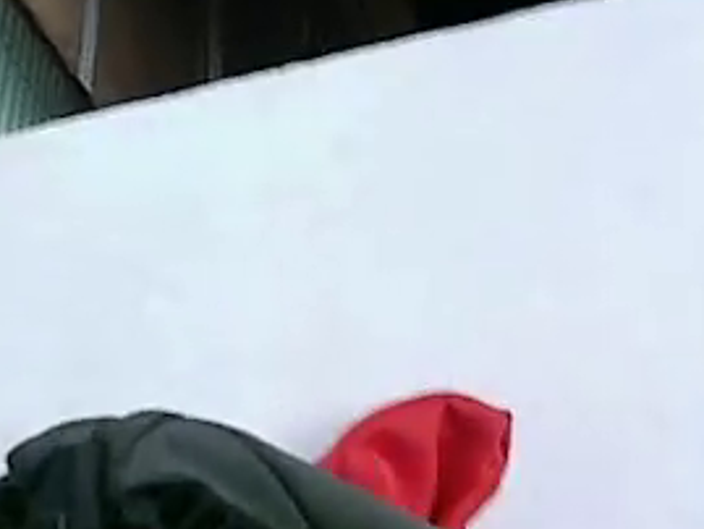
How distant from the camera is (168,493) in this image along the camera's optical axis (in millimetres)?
118

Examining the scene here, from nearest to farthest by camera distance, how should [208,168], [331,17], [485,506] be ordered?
[485,506] < [208,168] < [331,17]

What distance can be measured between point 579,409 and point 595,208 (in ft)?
0.27

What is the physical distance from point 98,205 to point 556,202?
18.7 cm

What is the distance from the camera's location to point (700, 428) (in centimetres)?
38.1

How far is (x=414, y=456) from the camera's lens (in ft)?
1.13

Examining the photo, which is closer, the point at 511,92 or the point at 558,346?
the point at 558,346

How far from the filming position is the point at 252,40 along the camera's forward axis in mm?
1691

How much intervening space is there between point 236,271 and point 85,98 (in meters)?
1.02

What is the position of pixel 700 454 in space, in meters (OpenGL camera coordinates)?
(0.103, -0.057, -0.376)

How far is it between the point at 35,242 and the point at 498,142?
0.19 m

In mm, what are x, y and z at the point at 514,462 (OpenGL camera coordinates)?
(51, -63, -385)

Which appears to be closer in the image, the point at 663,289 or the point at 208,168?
the point at 663,289

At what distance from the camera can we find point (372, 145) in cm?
48.0

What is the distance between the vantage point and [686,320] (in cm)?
40.4

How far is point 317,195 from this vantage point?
0.47 meters

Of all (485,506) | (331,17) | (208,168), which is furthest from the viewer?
(331,17)

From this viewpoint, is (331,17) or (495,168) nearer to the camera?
(495,168)

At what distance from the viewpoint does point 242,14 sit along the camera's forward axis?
1731 millimetres

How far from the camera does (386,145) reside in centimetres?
47.8

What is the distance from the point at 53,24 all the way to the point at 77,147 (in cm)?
91.5

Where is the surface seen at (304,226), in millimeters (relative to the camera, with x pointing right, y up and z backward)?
(-18, 15, -462)

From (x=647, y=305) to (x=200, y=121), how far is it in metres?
0.20
